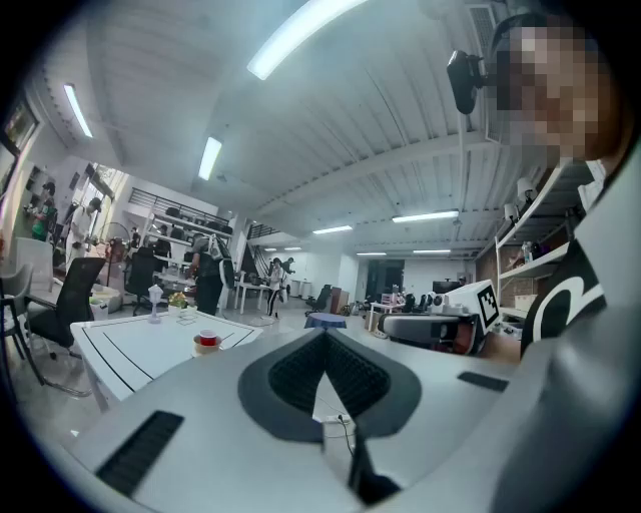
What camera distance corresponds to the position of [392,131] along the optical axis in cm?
140.4

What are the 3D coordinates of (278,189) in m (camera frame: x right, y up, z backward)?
(-0.933, 1.407, -2.997)

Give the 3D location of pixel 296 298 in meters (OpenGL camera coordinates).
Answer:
(-0.945, -1.523, -5.355)

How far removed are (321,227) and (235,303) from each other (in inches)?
130.77

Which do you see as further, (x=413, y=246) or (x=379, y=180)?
(x=413, y=246)

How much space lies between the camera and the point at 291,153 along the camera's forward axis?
200.6 centimetres

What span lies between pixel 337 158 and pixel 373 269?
4.153m

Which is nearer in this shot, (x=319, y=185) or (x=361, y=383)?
(x=361, y=383)

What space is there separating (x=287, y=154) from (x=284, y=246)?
150.11 inches

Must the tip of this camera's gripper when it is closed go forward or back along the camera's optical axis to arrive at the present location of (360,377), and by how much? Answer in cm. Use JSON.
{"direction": "back", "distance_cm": 4.2}

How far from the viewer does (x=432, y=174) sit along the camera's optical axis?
6.154ft

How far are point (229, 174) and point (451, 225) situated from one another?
17.162ft

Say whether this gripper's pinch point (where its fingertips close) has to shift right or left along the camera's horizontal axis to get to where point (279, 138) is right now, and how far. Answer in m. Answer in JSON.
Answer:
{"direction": "left", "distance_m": 0.595}

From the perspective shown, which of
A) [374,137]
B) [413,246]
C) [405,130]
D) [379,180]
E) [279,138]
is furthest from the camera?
[413,246]

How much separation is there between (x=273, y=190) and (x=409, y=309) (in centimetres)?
448.2

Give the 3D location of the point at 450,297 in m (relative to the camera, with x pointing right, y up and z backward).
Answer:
(0.201, -0.065, -0.194)

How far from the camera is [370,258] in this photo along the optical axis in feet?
17.798

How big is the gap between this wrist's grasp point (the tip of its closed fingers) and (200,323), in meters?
0.982

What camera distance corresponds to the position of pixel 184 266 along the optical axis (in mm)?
2648

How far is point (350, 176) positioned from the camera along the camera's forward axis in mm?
2135

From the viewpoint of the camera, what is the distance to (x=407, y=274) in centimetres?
501.5

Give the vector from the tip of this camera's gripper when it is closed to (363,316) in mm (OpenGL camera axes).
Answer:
(1426, -2098, -5031)

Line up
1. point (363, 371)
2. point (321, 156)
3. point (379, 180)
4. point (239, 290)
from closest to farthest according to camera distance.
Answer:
point (363, 371) < point (321, 156) < point (379, 180) < point (239, 290)

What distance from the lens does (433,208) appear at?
2.755 metres

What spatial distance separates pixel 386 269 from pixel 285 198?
408.3cm

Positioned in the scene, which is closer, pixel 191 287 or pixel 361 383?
pixel 361 383

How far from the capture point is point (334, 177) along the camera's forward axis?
2.328m
